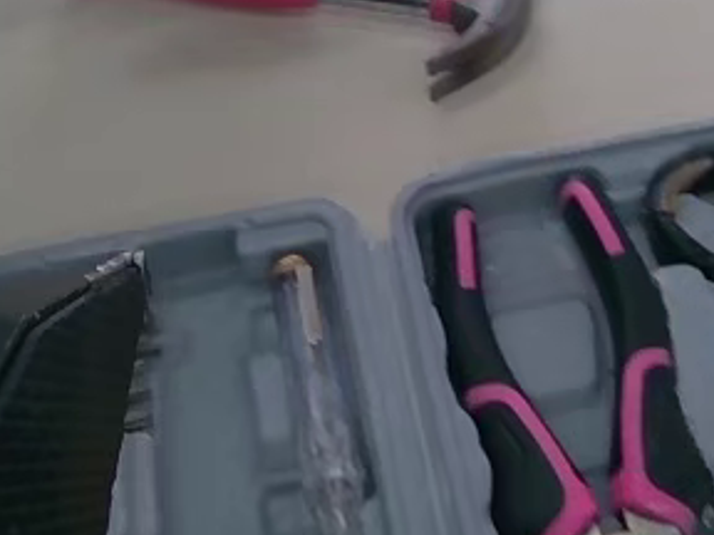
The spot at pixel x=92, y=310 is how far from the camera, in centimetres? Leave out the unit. 8.7
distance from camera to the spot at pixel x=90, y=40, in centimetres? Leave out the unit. 36.0
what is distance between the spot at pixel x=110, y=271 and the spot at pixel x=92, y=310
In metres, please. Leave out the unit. 0.009
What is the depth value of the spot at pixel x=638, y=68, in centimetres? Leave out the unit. 32.8
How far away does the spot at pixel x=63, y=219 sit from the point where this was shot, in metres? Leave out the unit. 0.309
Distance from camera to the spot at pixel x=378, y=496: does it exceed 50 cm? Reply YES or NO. NO
